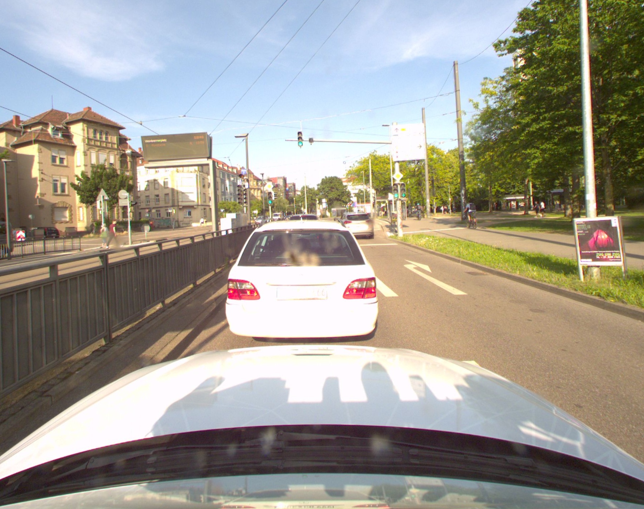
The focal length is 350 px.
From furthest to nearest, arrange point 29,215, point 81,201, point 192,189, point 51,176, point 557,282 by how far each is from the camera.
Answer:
point 192,189, point 51,176, point 81,201, point 29,215, point 557,282

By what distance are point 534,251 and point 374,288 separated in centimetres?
837

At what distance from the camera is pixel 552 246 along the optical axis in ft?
38.3

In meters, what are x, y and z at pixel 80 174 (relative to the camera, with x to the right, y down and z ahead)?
(-28.75, -9.30, 38.58)

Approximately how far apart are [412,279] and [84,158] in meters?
51.7

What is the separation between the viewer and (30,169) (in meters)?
41.2

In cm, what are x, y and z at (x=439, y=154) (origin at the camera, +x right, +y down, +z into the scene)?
(1648, -1405, 4888)

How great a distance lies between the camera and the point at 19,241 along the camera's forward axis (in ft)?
52.1

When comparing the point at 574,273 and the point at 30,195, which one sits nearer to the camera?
the point at 574,273

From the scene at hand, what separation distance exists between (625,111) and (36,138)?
55079mm

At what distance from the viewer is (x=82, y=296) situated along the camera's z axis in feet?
10.6

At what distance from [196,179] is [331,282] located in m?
77.2

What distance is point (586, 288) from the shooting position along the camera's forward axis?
21.2 ft

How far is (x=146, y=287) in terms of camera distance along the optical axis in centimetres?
457

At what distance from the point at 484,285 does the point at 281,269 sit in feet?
17.9

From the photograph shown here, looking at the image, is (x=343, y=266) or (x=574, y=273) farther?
(x=574, y=273)

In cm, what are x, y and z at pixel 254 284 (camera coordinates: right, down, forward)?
(-73, 31, 368)

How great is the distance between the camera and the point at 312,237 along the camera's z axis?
12.3ft

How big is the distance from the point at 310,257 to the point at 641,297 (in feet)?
17.4

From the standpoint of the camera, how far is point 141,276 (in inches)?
173

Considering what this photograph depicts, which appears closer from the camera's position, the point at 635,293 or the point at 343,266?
the point at 343,266

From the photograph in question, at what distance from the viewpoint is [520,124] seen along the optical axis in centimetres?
1466

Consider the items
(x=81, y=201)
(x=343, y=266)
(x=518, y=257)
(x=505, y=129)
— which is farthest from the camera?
(x=81, y=201)
